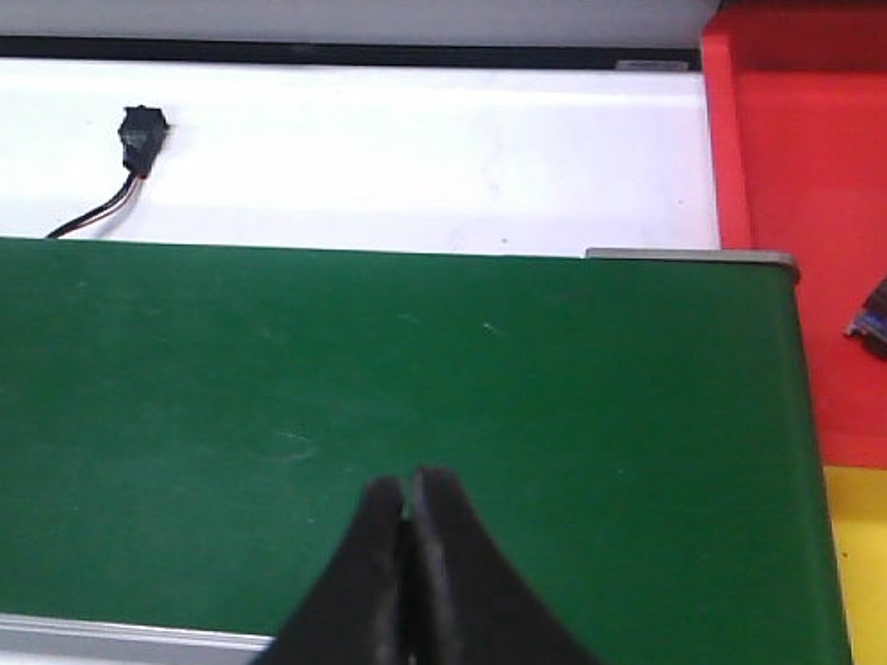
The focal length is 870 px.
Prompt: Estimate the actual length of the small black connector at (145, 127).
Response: approx. 3.7 centimeters

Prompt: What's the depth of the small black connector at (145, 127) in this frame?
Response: approx. 46.8 centimeters

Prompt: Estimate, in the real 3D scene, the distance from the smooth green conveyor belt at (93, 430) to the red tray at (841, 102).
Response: approx. 39.4 centimeters

